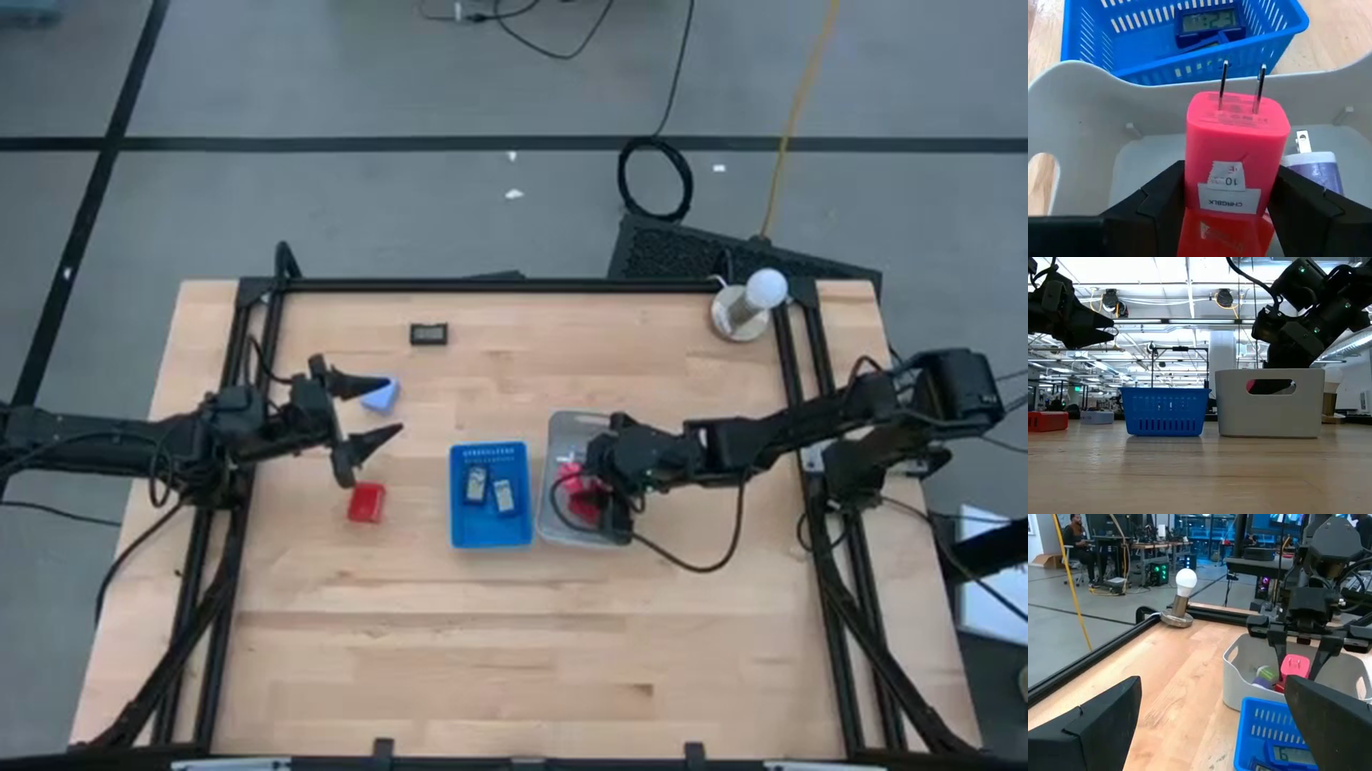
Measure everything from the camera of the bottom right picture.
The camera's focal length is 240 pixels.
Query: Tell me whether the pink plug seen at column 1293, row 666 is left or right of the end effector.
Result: right
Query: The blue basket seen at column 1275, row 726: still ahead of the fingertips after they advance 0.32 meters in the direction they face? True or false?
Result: false
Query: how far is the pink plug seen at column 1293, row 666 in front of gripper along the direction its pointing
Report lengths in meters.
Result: 0.212 meters
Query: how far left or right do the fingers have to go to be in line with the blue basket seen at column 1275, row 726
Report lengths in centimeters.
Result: right by 9.8 centimeters
